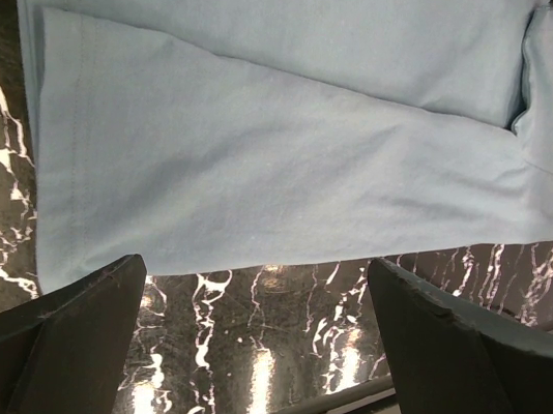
Prompt: Looking down from my wrist, is the cloth at (196, 160) off to my left?
(A) Yes
(B) No
Response: A

Prompt: How far does the TCP still need to travel forward to reach the level of the cloth at (196, 160)?
(A) 0.155 metres
(B) 0.102 metres
(C) 0.238 metres
Response: B

